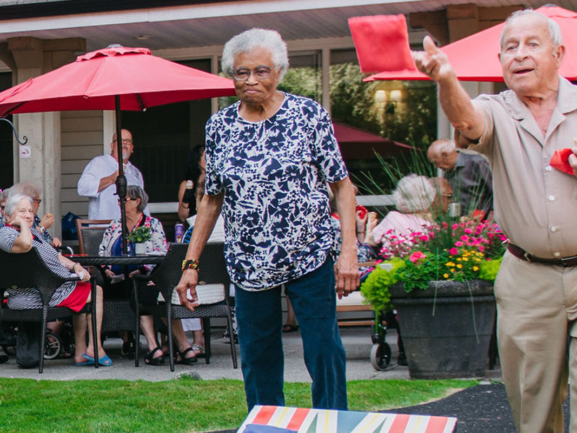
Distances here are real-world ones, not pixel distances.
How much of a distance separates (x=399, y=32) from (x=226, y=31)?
697cm

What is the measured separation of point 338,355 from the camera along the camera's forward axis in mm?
3742

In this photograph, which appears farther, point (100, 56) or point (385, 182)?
point (385, 182)

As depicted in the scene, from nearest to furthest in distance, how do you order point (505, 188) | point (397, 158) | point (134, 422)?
point (505, 188)
point (134, 422)
point (397, 158)

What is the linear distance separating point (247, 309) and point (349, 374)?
9.46 feet

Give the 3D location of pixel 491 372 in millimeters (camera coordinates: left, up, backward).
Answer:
(-1134, -868, -6228)

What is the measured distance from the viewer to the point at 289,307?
9.33m

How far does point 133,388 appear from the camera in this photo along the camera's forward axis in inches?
230

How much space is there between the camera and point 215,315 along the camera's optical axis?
688cm

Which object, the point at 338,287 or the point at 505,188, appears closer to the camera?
the point at 505,188

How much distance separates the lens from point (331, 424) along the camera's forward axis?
120 inches

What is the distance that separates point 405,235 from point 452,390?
1038mm

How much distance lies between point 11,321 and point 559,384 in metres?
4.64

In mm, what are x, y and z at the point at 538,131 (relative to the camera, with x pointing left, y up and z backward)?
(-669, 228, -2986)

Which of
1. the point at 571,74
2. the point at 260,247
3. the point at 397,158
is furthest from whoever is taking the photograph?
the point at 397,158

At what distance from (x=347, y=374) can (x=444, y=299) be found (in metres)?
0.97

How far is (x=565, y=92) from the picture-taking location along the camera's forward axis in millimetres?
3025

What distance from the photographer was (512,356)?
10.2 ft

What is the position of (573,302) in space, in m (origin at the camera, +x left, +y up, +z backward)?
(-0.76, -0.23, -2.97)

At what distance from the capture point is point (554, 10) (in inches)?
265

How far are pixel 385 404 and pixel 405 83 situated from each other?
5.04 metres

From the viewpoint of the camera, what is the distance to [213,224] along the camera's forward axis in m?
3.92
